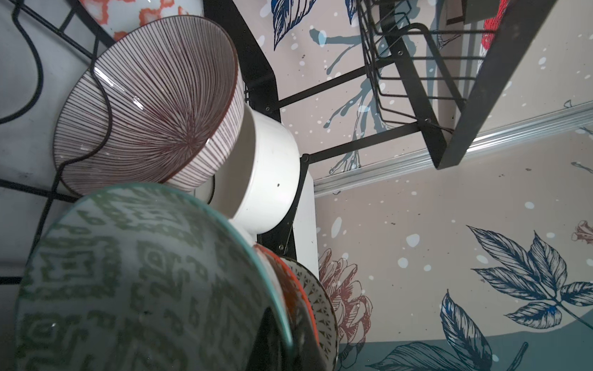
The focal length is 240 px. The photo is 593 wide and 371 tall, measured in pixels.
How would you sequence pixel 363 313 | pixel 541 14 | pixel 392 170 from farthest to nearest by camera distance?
1. pixel 392 170
2. pixel 363 313
3. pixel 541 14

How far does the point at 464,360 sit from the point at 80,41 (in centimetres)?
68.2

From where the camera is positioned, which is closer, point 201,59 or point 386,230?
point 201,59

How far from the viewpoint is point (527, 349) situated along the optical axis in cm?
44.3

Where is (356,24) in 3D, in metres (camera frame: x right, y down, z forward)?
(0.121, -0.307, 0.488)

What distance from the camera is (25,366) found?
9.5cm

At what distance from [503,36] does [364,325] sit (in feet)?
1.907

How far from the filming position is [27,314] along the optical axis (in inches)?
3.73

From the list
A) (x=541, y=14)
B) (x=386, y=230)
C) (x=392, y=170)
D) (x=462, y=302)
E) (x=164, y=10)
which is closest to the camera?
(x=541, y=14)

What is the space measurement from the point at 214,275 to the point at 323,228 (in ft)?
2.071

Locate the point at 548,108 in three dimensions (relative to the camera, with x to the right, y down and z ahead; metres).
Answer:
(0.633, -0.183, 0.631)

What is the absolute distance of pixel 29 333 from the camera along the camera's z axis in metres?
0.096

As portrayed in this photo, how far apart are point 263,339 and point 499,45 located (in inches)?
5.80

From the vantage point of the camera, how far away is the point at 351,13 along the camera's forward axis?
1.560 ft

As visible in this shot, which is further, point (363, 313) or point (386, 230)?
point (386, 230)

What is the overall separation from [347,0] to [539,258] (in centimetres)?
60.9

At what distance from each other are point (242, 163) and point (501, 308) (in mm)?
588

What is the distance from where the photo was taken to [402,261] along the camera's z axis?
1.967ft

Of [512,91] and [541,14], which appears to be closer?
[541,14]

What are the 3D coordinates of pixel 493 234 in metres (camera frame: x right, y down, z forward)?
(0.436, 0.100, 0.556)

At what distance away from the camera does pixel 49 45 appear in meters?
0.142

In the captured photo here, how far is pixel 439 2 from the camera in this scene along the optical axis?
46.5 cm

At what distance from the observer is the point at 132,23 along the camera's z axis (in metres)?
0.150
